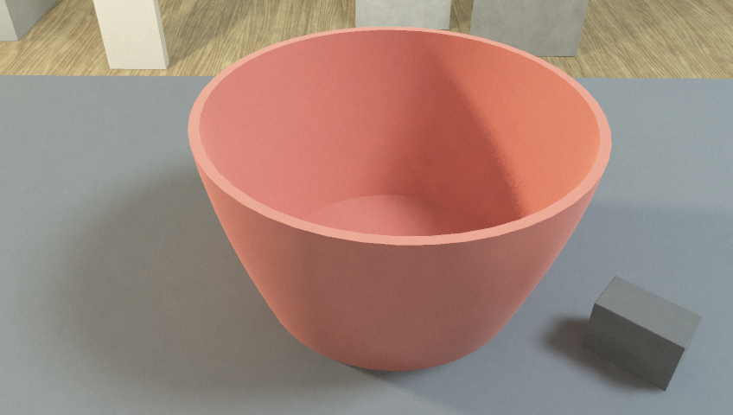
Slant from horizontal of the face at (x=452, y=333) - 74 deg
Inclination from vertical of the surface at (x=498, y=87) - 10 deg
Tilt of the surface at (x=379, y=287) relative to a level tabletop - 79 deg
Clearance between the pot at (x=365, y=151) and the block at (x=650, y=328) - 26 millimeters
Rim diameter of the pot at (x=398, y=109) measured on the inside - 181 millimeters
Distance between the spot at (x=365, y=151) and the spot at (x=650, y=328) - 192 millimeters
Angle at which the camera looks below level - 38 deg
